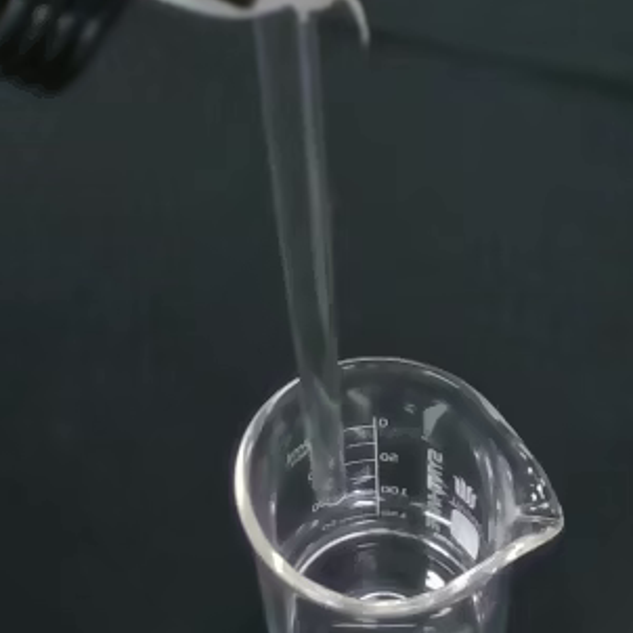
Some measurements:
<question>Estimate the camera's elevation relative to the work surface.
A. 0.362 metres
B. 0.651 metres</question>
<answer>A.</answer>
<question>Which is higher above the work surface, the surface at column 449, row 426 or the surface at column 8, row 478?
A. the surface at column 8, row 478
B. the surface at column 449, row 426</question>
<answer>B.</answer>
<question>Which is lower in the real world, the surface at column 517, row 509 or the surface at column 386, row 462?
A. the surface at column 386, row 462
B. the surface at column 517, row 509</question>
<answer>A.</answer>
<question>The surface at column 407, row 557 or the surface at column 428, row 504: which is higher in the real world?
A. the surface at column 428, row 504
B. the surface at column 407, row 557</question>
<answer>A.</answer>
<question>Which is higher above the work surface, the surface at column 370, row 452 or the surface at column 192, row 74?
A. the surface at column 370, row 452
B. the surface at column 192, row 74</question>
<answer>A.</answer>
